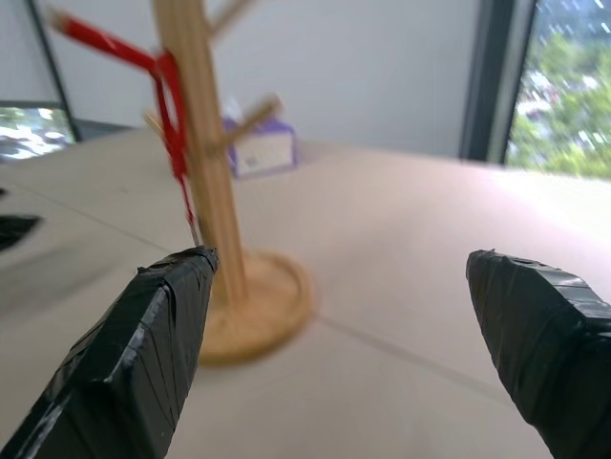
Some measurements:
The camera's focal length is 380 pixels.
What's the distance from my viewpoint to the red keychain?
22.4 cm.
